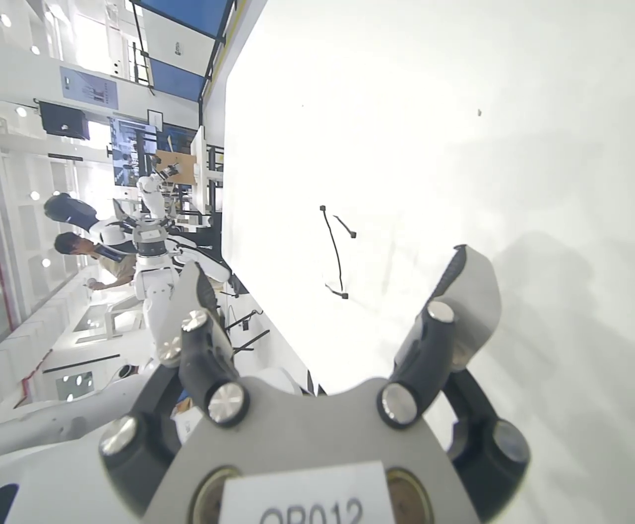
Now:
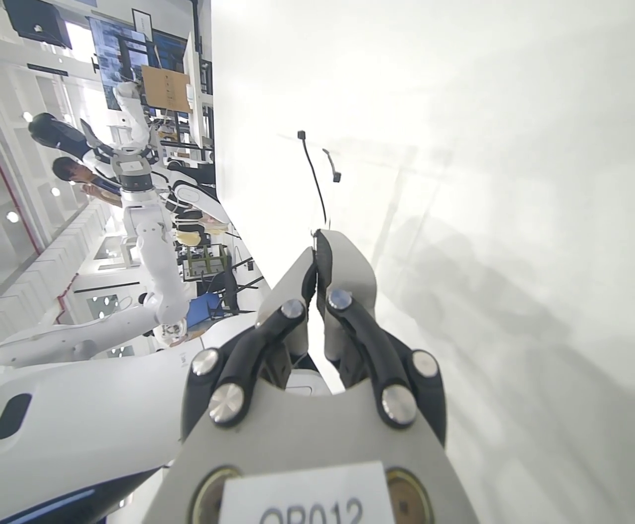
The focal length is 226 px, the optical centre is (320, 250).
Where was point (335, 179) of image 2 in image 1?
[352, 237]
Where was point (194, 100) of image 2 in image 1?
[200, 175]
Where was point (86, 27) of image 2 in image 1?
[106, 124]
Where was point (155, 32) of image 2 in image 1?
[166, 125]
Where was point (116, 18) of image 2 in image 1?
[133, 116]
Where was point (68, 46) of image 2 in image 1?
[87, 138]
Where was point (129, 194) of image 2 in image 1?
[145, 259]
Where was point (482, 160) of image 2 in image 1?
[448, 217]
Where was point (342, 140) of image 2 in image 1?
[348, 207]
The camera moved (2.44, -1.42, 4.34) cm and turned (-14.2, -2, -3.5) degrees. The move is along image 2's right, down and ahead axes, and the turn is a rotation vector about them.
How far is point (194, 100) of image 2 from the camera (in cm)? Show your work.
Same point in image 1: (200, 175)
Lens distortion: small
Without the rotation = (200, 175) rotated by (14.2, 2, 3.5) degrees = (202, 100)
Parallax in x = 202 - 194 = 8 px, too small to triangulate
Estimated depth ~ 133.8 cm
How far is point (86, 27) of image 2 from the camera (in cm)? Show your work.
Same point in image 1: (106, 124)
Lens distortion: too large to triangulate
Estimated depth ~ 320.4 cm
